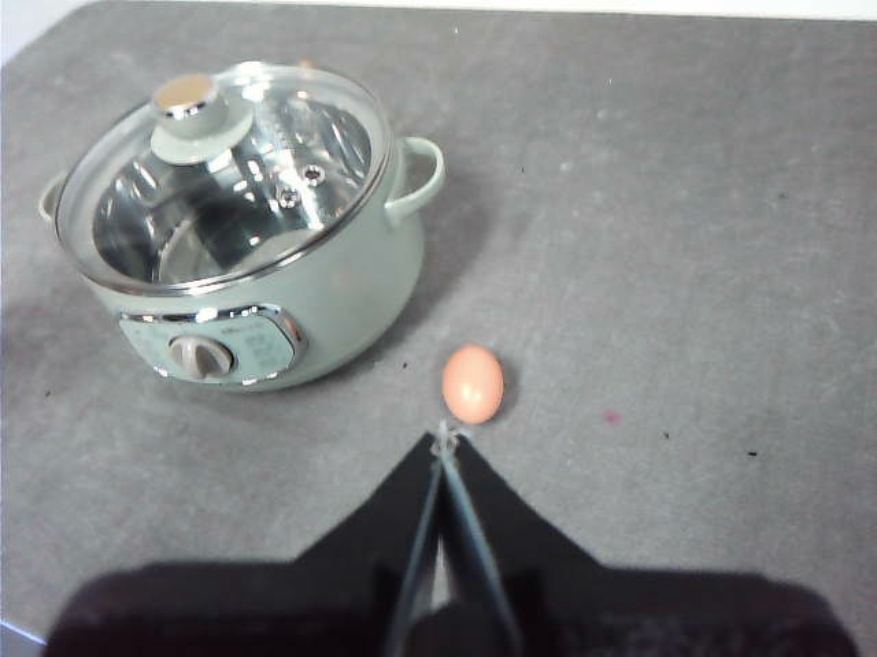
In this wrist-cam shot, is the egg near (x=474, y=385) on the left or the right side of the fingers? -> To reach the egg near (x=474, y=385), the hand has to go right.
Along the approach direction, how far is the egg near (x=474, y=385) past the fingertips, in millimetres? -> Moving straight along its axis, the tool tip reaches the level of the egg near (x=474, y=385) after 256 mm.
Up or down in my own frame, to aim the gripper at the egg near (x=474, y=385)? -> In the gripper frame, pointing straight at the egg near (x=474, y=385) requires the gripper to move down.
